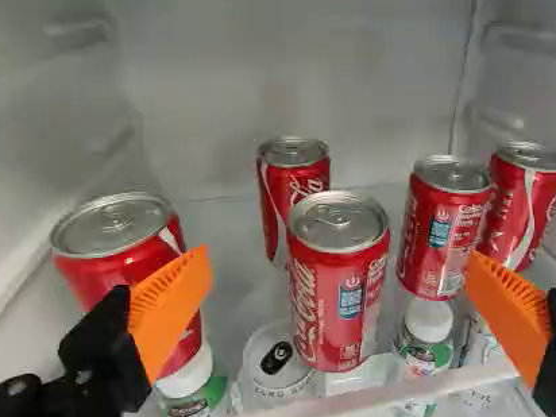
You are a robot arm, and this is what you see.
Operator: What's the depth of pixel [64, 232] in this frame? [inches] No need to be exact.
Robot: 7 in.
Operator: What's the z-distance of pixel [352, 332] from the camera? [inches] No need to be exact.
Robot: 7 in.
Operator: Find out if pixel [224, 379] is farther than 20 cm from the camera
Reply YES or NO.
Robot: YES.
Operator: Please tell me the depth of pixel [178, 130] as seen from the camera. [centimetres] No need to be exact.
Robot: 38 cm.
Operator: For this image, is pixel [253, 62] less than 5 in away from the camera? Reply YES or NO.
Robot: NO.
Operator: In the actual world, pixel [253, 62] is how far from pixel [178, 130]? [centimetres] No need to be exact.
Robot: 11 cm.
